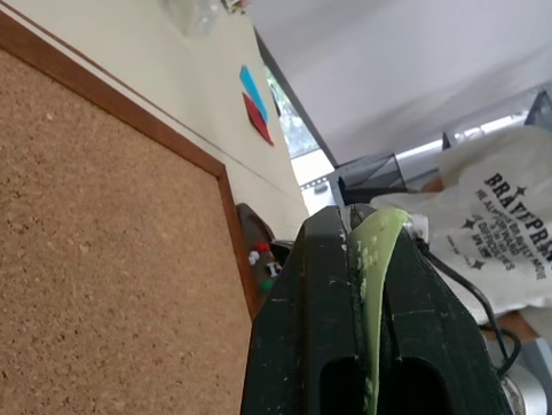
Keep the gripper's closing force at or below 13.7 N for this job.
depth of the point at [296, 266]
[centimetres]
7.6 centimetres.
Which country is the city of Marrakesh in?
Marrakesh is in Morocco.
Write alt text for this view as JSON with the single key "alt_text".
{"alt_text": "Tilted view past a black gripper with a green strip, with a framed cork surface on the left and a printed white bag on the right."}
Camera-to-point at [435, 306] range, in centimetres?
6.4 centimetres.
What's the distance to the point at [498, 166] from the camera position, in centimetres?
100.2 centimetres.
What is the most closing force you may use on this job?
13.7 N
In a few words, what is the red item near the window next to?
A blue item
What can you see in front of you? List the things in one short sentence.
I can see a wood-framed cork surface, a white bag with black printing, small red and blue items, a black cable and my black gripper with a green strip.
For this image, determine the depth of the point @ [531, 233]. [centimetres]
93.1 centimetres.
